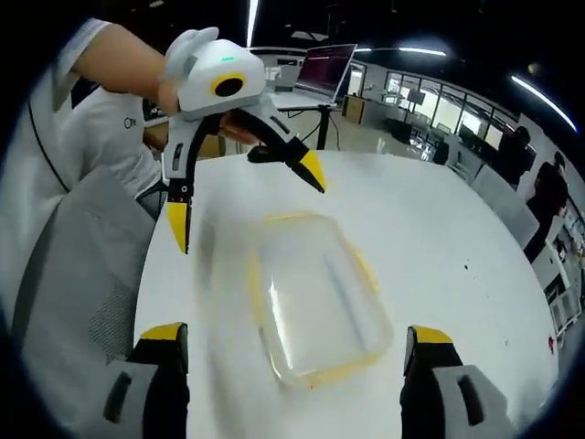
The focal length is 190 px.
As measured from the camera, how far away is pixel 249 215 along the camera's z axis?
336 millimetres

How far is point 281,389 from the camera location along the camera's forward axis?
0.506 feet

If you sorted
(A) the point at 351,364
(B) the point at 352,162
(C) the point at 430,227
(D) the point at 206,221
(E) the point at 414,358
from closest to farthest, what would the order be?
(E) the point at 414,358
(A) the point at 351,364
(D) the point at 206,221
(C) the point at 430,227
(B) the point at 352,162

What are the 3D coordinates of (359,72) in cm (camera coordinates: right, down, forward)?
(179.3, -427.6, 363.8)

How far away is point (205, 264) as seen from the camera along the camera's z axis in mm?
257

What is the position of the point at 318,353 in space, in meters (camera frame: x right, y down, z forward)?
(0.029, 0.139, 0.186)

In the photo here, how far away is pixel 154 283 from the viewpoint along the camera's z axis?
0.222 meters

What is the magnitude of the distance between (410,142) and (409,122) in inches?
30.46

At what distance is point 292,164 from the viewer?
0.196 meters

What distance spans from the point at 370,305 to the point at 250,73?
293 millimetres

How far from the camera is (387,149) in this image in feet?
9.756

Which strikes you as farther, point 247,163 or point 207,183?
point 247,163

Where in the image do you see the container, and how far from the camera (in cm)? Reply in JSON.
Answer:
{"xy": [314, 297], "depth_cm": 23.8}

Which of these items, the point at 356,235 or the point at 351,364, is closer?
the point at 351,364

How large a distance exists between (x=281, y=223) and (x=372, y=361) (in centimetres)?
25.3

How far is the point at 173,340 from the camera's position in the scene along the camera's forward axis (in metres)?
0.070

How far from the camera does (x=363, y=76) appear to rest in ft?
12.063

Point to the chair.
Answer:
[73, 274]

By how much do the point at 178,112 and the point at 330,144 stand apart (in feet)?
9.594

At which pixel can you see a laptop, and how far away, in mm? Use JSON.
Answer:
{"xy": [321, 69], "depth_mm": 523}
